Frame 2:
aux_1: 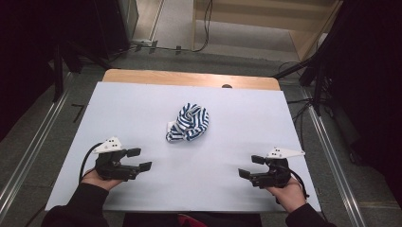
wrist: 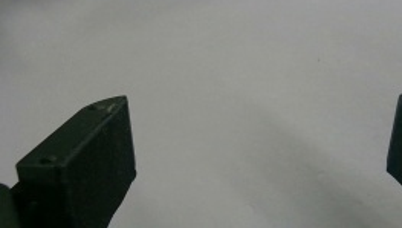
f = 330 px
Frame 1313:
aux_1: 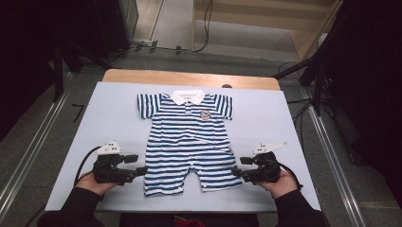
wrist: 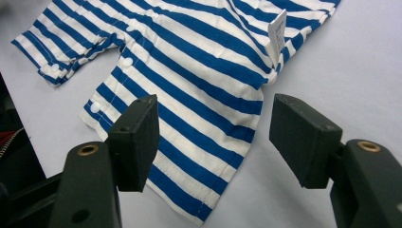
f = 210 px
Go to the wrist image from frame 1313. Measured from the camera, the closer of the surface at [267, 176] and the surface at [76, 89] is the surface at [267, 176].
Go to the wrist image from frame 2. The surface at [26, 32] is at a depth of 0.309 meters.
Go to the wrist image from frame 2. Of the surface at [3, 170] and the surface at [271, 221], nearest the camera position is the surface at [271, 221].
